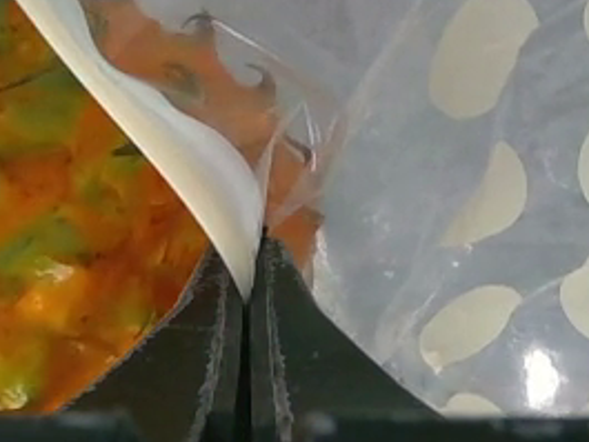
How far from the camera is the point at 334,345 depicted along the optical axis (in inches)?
3.79

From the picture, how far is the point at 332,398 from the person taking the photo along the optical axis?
81mm

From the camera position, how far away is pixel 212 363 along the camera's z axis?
9.1cm

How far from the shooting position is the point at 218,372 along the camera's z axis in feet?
0.29

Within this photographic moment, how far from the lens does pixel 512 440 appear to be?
3.5 cm

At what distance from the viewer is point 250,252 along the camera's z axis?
130 mm

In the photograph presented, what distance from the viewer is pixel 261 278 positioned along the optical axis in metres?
0.12
